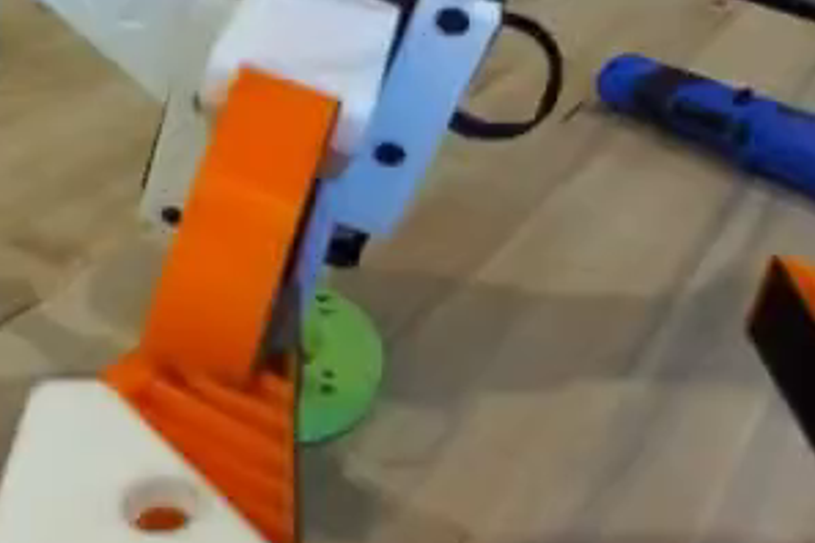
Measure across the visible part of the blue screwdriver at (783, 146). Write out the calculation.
Actual size ≈ 4.2 cm
Opposite edges: (773, 178), (796, 110)
Apparent size = √((796 - 773)² + (178 - 110)²) = 72 px
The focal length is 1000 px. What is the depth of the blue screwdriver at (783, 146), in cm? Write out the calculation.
Distance = focal length × actual size / apparent size = 1000 × 4.2 / 72 = 58.3 cm
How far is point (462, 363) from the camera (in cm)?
44.3
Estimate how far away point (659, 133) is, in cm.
65.3
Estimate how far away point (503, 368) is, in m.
0.44
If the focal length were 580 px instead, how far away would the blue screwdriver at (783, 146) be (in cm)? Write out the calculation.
Distance = focal length × actual size / apparent size = 580 × 4.2 / 72 = 33.8 cm
